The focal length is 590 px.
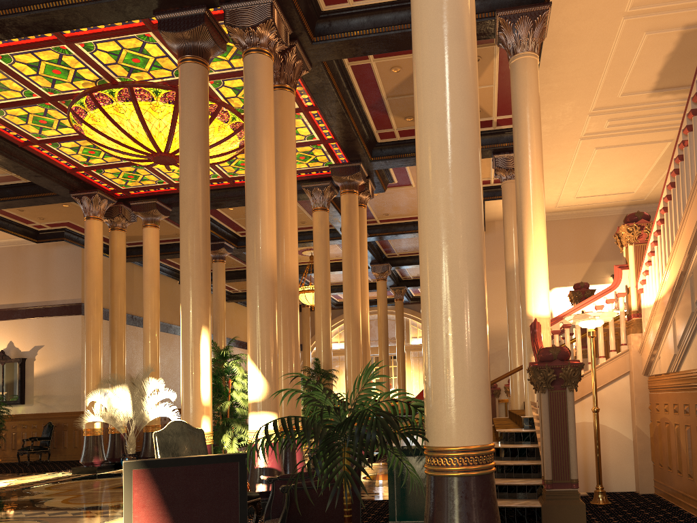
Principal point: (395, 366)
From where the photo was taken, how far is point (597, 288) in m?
16.4

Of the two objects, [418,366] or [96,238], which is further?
[418,366]

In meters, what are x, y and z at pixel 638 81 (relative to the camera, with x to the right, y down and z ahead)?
(3.97, -4.74, 9.83)

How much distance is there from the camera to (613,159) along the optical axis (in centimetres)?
1307

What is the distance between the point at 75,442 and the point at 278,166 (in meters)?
12.1

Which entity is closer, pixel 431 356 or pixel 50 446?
pixel 431 356

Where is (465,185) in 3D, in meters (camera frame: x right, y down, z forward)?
(0.35, -0.93, 3.03)

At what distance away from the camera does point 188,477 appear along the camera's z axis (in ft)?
10.6

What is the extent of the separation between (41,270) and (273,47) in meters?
12.9

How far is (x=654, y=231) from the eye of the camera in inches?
242

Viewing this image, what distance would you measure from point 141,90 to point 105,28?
4.22 feet

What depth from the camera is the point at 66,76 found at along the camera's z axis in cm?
873

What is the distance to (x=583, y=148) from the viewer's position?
40.8ft

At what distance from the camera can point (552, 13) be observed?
8007 mm

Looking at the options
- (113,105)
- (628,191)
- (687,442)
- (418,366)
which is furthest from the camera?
(418,366)

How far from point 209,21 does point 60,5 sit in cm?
167

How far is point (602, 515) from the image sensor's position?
5666 millimetres

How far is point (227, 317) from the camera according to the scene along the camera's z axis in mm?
25746

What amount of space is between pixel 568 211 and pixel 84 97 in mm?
12153

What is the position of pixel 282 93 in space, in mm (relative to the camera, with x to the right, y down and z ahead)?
(-1533, -3585, 7764)

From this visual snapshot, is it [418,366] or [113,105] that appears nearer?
[113,105]

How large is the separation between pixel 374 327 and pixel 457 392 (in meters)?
26.1

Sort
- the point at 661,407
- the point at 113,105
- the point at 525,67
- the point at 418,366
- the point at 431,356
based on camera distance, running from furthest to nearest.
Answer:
1. the point at 418,366
2. the point at 113,105
3. the point at 525,67
4. the point at 661,407
5. the point at 431,356
